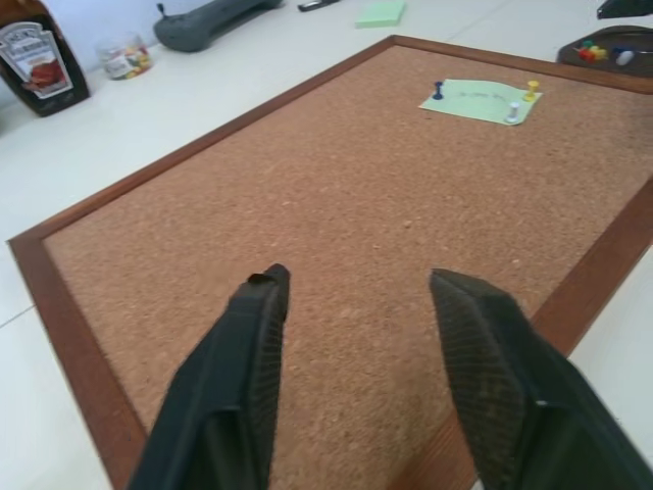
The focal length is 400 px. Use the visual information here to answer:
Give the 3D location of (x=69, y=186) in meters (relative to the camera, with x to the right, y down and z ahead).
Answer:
(-0.202, -0.050, 0.311)

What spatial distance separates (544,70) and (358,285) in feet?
0.829

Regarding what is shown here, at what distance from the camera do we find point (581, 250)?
0.187 meters

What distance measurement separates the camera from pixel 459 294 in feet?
0.296

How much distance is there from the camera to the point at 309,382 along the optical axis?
0.163 m

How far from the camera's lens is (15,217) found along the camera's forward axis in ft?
0.954

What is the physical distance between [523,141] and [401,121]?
86mm

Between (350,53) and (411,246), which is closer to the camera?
(411,246)

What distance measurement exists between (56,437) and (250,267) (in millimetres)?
112

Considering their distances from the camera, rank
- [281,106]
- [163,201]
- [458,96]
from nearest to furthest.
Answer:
[163,201] < [458,96] < [281,106]

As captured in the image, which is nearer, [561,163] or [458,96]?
[561,163]

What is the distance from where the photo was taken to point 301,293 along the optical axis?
196 millimetres

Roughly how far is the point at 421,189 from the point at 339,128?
0.099 metres

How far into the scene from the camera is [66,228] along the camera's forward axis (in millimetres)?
268

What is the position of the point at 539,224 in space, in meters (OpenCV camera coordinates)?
(0.110, -0.013, 0.203)

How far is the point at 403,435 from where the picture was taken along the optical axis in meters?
0.143

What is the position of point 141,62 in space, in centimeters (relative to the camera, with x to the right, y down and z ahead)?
(-22.4, -22.8, 47.8)

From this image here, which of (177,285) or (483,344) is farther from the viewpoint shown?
(177,285)

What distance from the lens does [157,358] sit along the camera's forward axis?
0.183 meters

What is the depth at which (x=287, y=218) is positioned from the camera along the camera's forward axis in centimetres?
23.9

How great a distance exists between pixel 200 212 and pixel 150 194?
0.052 m

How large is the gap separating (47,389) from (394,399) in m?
0.160

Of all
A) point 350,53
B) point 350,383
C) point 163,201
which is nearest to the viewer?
point 350,383
